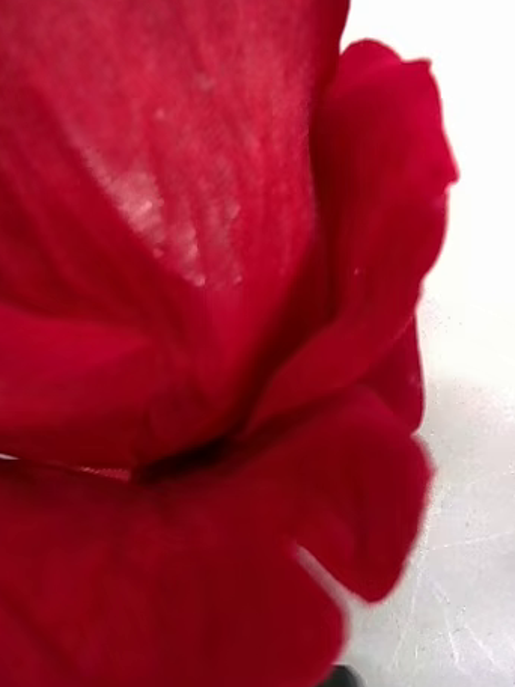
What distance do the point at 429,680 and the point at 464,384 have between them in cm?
5.7

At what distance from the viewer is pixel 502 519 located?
4.22 inches

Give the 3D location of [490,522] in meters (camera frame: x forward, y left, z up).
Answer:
(0.107, -0.043, -0.033)

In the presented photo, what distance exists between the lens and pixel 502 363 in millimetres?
106

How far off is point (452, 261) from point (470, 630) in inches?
2.71

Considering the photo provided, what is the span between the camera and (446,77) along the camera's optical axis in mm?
104

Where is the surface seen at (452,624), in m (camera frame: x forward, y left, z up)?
(0.108, -0.037, -0.053)

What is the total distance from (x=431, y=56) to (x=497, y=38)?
0.039 feet

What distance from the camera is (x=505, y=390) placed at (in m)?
0.106

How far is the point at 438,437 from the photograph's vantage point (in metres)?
0.106

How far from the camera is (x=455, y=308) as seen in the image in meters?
0.105

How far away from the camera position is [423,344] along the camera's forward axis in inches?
4.12

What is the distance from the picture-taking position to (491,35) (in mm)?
104

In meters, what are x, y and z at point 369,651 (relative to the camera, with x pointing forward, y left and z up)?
(0.107, -0.021, -0.058)

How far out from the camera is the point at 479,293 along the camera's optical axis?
105mm

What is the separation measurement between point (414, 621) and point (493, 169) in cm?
8.3
